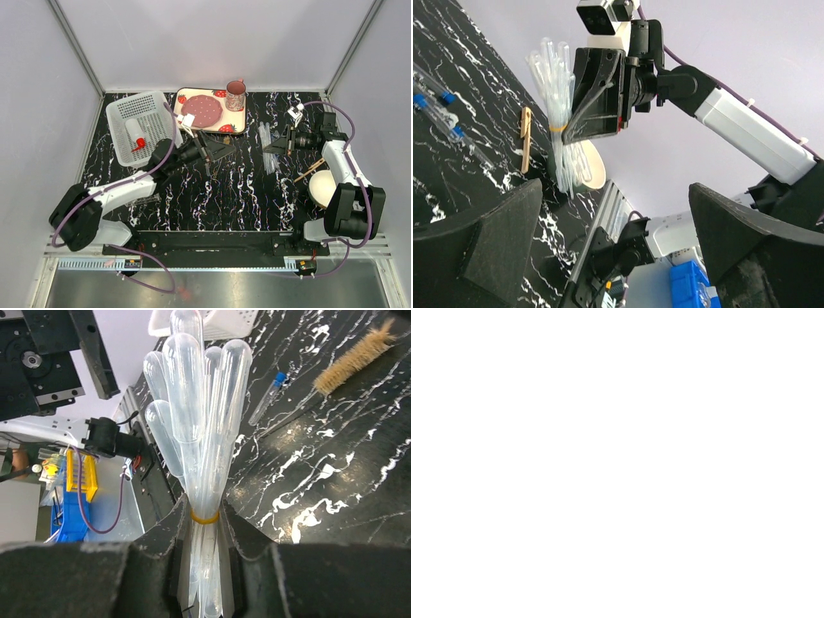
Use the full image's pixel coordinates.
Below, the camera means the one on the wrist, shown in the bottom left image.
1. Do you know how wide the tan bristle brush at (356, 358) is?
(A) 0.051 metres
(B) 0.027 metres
(B) 0.027 metres
